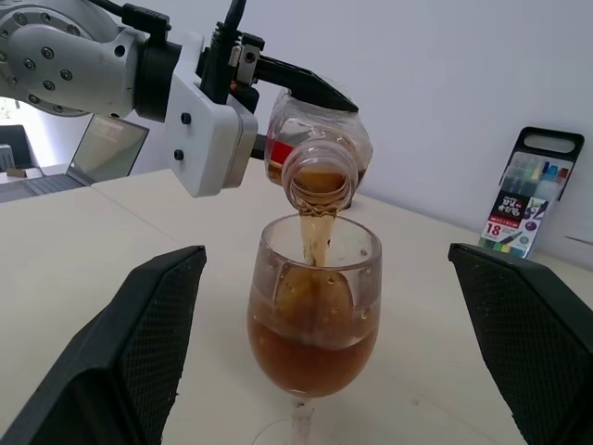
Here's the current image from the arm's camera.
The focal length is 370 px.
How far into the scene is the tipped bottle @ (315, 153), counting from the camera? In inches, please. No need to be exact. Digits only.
6
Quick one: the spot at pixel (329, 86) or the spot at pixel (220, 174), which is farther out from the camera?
spot at pixel (329, 86)
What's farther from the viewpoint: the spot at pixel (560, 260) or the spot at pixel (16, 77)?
spot at pixel (560, 260)
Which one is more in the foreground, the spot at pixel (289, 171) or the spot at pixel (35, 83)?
spot at pixel (289, 171)
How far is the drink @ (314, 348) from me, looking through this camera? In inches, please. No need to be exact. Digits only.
6
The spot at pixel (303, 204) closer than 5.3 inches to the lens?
No.
